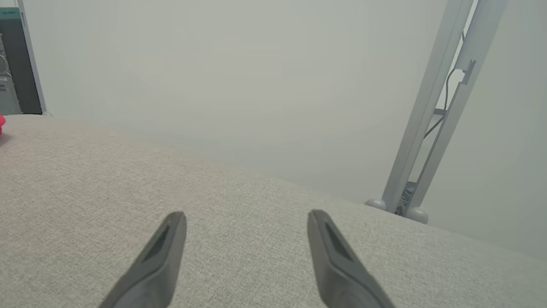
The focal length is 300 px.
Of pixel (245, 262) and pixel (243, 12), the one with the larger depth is pixel (243, 12).
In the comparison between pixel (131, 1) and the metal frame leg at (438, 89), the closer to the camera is the metal frame leg at (438, 89).
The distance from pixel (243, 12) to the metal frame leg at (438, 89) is 0.364 m.
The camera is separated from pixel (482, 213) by 0.552 m.
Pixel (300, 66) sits 0.582 m from the camera.
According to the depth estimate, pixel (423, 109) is 0.537 m from the camera.
